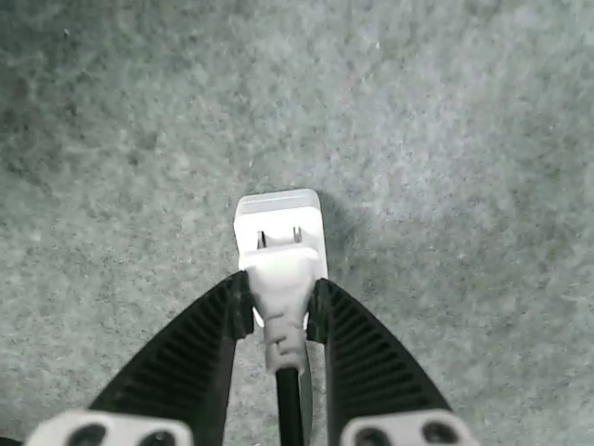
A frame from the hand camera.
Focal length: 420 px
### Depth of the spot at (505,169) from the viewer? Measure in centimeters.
Approx. 14.9 centimeters

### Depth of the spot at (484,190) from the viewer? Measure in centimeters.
Approx. 15.2 centimeters

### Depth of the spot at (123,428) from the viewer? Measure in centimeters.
Approx. 7.2 centimeters

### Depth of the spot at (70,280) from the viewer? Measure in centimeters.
Approx. 16.8 centimeters

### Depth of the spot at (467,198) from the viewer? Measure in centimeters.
Approx. 15.4 centimeters

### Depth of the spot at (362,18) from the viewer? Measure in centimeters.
Approx. 12.8 centimeters

